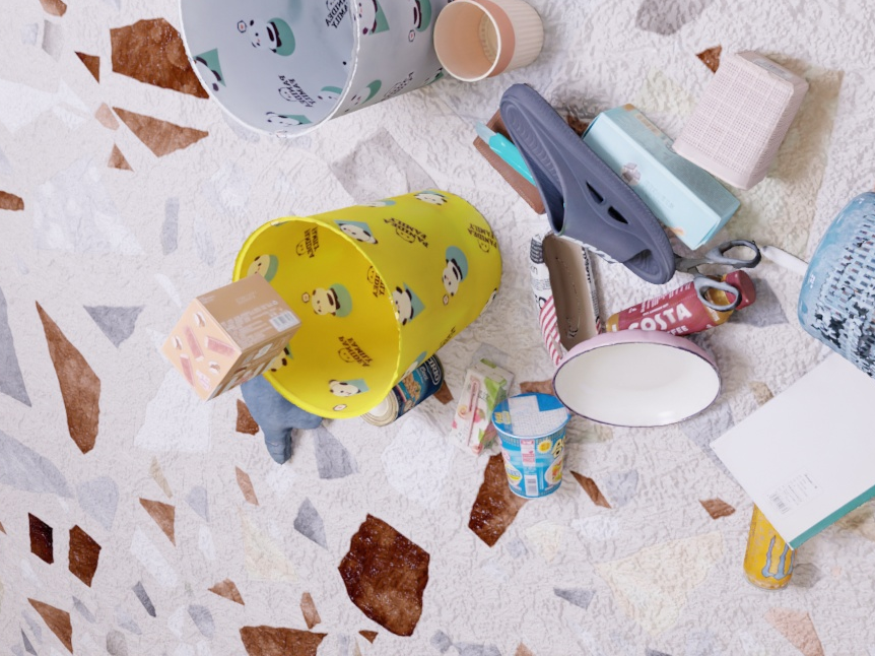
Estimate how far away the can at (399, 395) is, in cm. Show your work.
Endpoints: (368, 423), (442, 365)
Real size: about 12.5 cm
Size in pixels = sqrt((442 - 368)^2 + (423 - 365)^2) = 94 px
Focal length: about 930 px
Depth = focal length * real size / size in pixels = 930 * 12.5 / 94 = 123.7 cm
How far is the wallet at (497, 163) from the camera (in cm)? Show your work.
Endpoints: (493, 115), (542, 214)
Real size: about 12.9 cm
Size in pixels = sqrt((542 - 493)^2 + (214 - 115)^2) = 110 px
Depth = focal length * real size / size in pixels = 930 * 12.9 / 110 = 109.1 cm
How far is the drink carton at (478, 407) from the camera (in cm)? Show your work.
Endpoints: (494, 363), (464, 450)
Real size: about 12.1 cm
Size in pixels = sqrt((494 - 464)^2 + (450 - 363)^2) = 92 px
Depth = focal length * real size / size in pixels = 930 * 12.1 / 92 = 122.3 cm
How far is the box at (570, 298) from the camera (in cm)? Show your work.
Endpoints: (541, 233), (564, 357)
Real size: about 15.1 cm
Size in pixels = sqrt((564 - 541)^2 + (357 - 233)^2) = 126 px
Depth = focal length * real size / size in pixels = 930 * 15.1 / 126 = 111.5 cm
